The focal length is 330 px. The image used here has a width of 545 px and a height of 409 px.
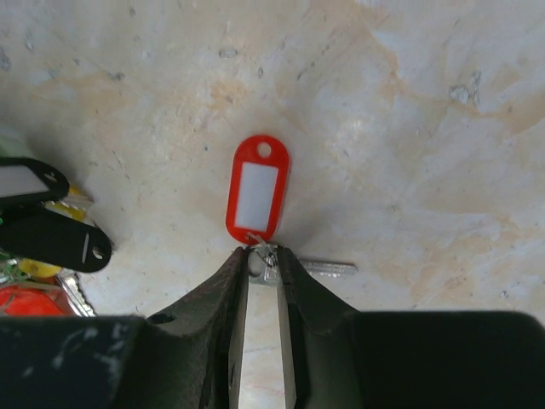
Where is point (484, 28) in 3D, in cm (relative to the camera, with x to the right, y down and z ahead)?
(7.2, -6.1, 11.2)

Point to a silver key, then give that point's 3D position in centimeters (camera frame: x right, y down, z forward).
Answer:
(327, 269), at (2.6, 2.9, 15.7)

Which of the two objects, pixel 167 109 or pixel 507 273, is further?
pixel 507 273

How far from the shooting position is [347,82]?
0.395 ft

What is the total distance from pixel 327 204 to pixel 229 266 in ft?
0.163

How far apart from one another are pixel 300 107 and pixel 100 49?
0.245 feet

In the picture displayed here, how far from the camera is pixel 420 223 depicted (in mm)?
145

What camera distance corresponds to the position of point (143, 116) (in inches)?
5.04

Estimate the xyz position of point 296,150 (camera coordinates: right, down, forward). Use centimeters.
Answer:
(1.0, -2.2, 13.2)

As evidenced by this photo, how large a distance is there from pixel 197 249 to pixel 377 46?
11.1 centimetres

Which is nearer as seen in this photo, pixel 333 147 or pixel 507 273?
pixel 333 147

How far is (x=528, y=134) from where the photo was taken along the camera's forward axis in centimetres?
12.7

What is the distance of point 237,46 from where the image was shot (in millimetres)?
116

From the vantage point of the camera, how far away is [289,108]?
12.5 centimetres

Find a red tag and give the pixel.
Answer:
(256,187)

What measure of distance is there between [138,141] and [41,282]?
0.279 ft

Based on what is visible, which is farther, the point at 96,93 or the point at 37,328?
the point at 96,93

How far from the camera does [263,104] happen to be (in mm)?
125

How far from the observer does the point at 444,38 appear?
113 millimetres
